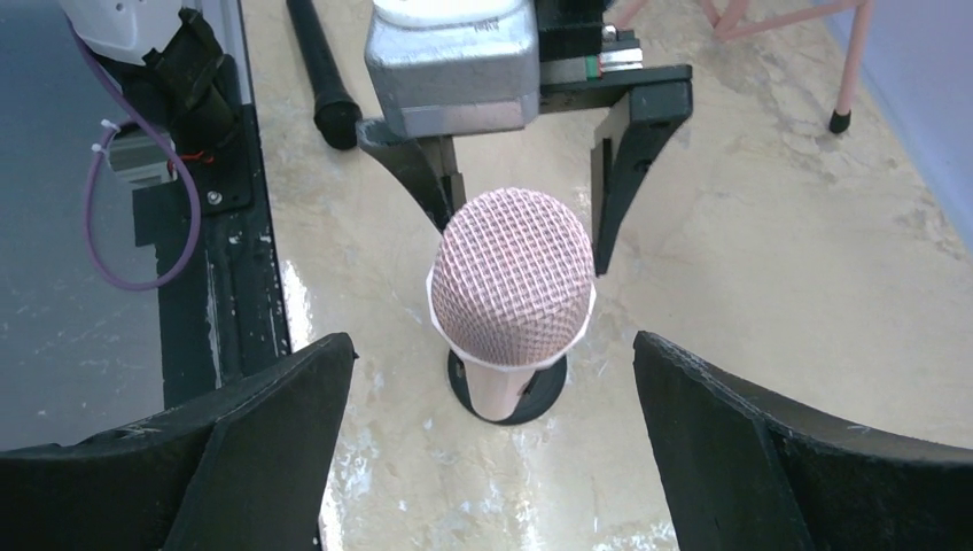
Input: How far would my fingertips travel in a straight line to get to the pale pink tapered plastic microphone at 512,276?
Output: about 3.9 centimetres
